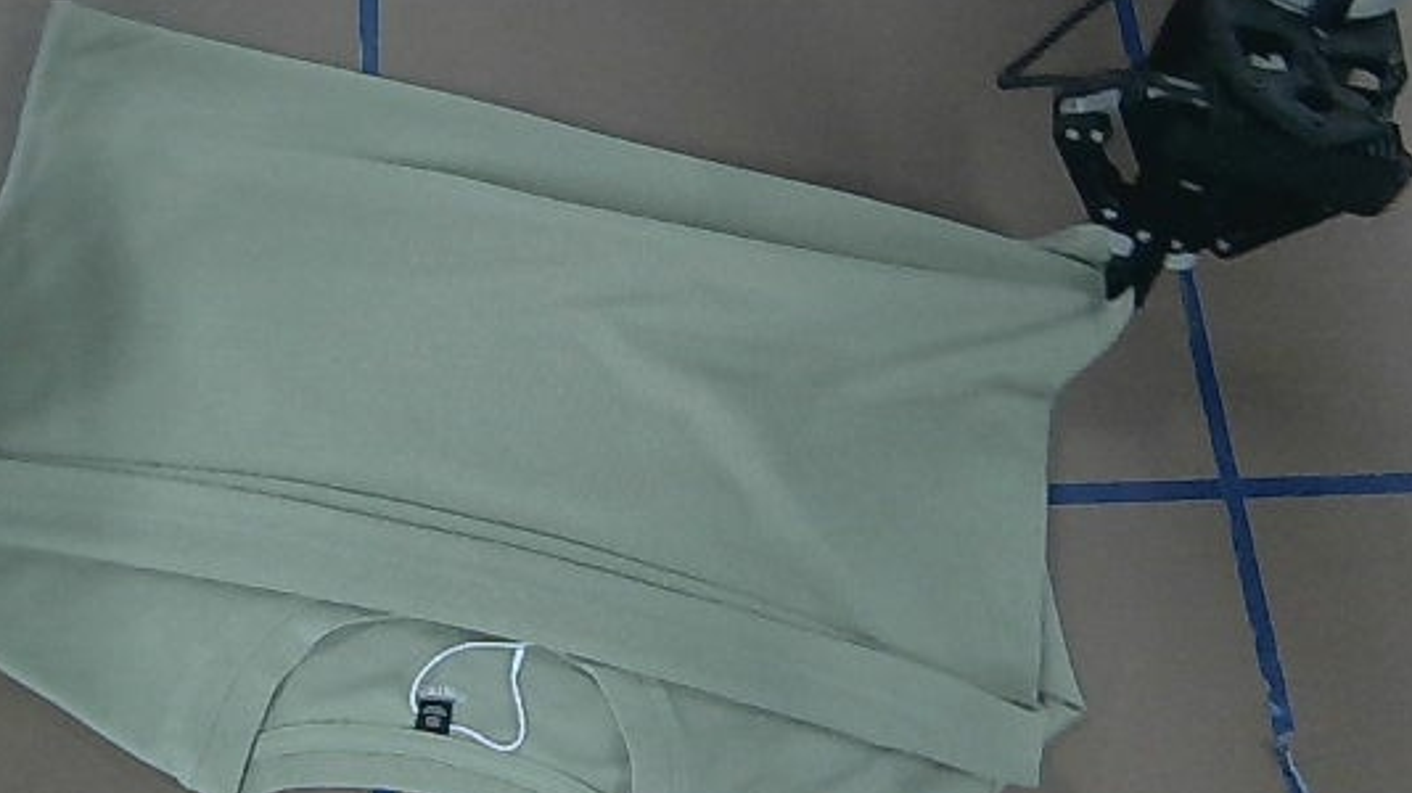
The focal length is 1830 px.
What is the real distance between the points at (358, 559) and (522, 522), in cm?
7.5
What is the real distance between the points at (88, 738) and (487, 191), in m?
0.307
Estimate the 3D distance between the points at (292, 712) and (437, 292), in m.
0.206
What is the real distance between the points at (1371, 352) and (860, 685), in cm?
31.5
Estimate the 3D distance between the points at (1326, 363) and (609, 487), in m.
0.358
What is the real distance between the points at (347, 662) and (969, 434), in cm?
30.4
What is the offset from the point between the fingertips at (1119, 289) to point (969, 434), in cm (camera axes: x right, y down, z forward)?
-6.8, 6.8, 0.5
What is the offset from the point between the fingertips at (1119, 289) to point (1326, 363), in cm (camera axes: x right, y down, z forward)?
11.4, 3.6, 4.2
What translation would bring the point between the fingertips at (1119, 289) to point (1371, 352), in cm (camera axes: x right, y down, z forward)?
13.8, 3.1, 4.5
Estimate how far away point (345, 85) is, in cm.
91.3
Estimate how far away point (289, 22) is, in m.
0.942
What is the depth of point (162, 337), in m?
0.855
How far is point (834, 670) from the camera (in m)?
0.804
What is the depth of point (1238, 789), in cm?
80.2
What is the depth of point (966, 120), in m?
0.935
